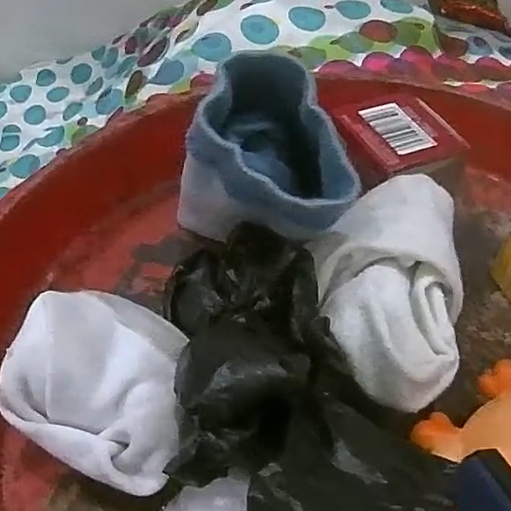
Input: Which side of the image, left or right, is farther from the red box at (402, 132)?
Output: Left
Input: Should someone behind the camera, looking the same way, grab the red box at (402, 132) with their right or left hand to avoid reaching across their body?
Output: Right
